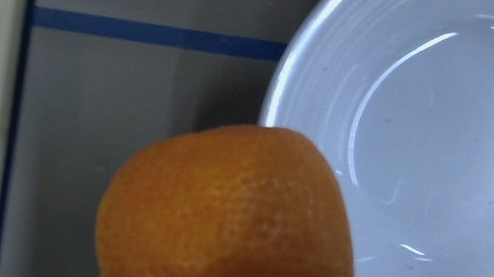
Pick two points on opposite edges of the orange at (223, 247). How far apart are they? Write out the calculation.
True span: about 7.4 cm
Edge pixels: (98, 256), (349, 239)
Span in pixels = sqrt((349 - 98)^2 + (256 - 239)^2) = 252 px
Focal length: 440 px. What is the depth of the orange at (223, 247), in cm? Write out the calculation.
Distance from the camera = focal length * true span / span in pixels = 440 * 7.4 / 252 = 12.9 cm
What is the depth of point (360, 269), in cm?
23.2
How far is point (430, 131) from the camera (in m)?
0.234
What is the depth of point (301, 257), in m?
0.121
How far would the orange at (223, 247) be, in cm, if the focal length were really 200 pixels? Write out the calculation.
Distance from the camera = focal length * true span / span in pixels = 200 * 7.4 / 252 = 5.9 cm
